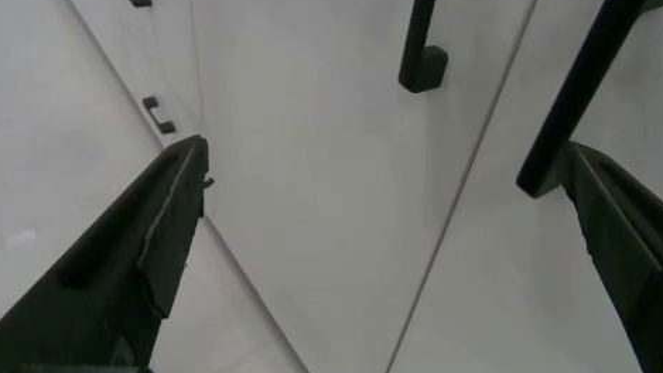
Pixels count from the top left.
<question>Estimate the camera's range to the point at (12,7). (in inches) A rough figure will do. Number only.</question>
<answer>56</answer>
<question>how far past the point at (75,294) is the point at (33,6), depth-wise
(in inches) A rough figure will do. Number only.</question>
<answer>54</answer>
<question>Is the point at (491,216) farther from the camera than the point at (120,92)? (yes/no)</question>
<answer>No</answer>
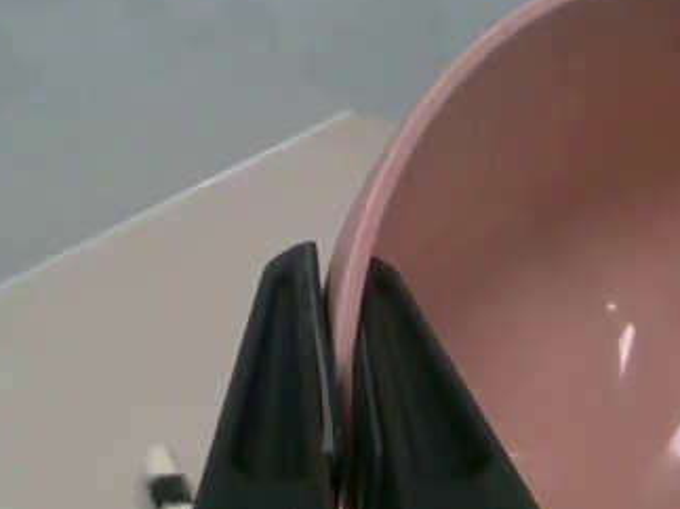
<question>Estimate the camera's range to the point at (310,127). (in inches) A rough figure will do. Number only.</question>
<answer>34</answer>
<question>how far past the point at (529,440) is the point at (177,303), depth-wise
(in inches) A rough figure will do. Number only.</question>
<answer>19</answer>
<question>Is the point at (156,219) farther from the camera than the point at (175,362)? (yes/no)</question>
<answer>Yes</answer>
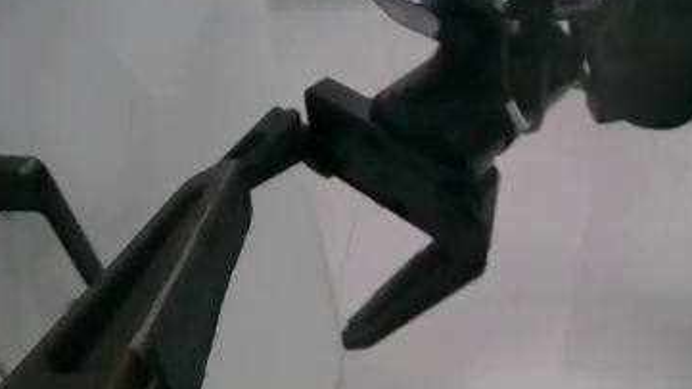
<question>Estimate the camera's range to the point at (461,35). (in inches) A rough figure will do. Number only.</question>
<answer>10</answer>
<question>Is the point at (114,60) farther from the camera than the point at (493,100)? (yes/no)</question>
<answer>Yes</answer>
